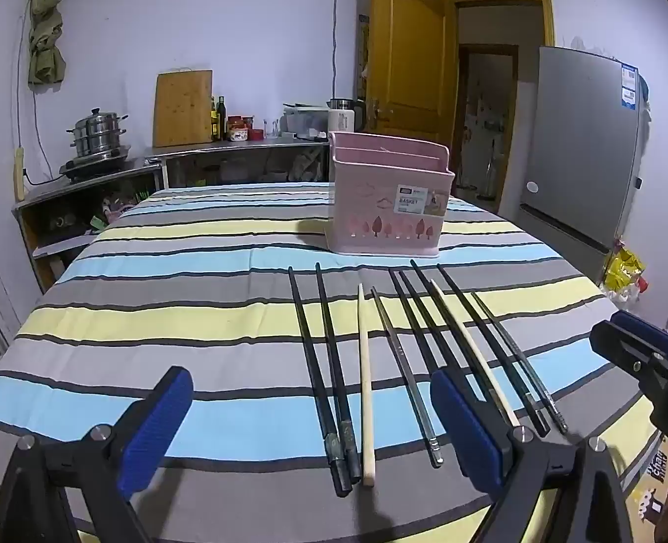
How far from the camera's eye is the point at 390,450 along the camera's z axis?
0.15 meters

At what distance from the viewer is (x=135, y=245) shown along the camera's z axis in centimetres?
34.1

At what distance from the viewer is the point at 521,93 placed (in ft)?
7.38

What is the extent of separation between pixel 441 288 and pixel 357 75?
6.659 ft

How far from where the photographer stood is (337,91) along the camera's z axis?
5.875ft

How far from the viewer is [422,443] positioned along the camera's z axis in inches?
6.16

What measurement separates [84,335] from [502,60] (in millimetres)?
3906

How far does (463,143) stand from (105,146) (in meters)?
3.78

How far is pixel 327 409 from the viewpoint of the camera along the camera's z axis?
17.6cm

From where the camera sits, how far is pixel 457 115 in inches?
118.27

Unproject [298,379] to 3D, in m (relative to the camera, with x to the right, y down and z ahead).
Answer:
(-0.023, 0.073, 0.196)

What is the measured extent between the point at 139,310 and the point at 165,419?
20.8 cm

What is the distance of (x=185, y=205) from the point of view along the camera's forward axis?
479mm

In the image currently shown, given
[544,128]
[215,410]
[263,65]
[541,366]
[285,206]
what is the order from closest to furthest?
[215,410] → [541,366] → [285,206] → [544,128] → [263,65]

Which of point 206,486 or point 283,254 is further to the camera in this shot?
point 283,254

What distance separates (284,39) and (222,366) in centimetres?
195.3

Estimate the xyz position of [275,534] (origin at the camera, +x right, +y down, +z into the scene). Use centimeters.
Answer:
(-2.5, 12.6, 10.3)

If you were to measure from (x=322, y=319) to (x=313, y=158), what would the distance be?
66.80 inches

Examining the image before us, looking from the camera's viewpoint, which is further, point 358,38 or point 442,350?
point 358,38

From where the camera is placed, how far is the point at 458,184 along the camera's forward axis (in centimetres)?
357.4

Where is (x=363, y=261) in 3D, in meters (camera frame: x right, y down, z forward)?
(0.034, -0.011, 0.348)

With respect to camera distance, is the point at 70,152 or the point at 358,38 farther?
the point at 358,38

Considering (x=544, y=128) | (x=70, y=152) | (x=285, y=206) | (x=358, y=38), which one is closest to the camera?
(x=285, y=206)
